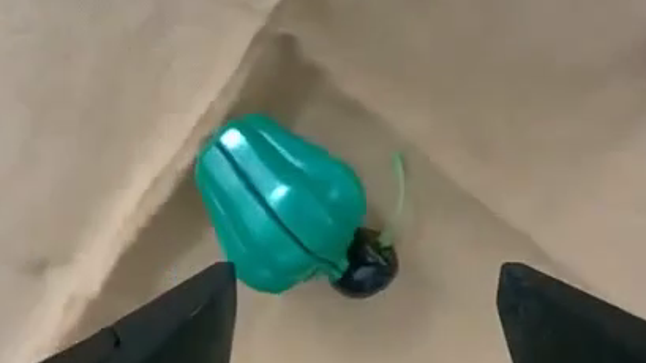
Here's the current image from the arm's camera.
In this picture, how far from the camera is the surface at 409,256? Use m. Estimated at 0.189 meters.
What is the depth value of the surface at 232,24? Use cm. About 16.9 centimeters from the camera.
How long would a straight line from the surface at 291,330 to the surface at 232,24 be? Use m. My estimate is 0.110 meters.
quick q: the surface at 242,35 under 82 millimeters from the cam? No
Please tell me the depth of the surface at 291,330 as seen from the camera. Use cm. Close to 19.0 centimeters.
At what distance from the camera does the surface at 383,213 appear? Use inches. Looks like 7.3 inches.
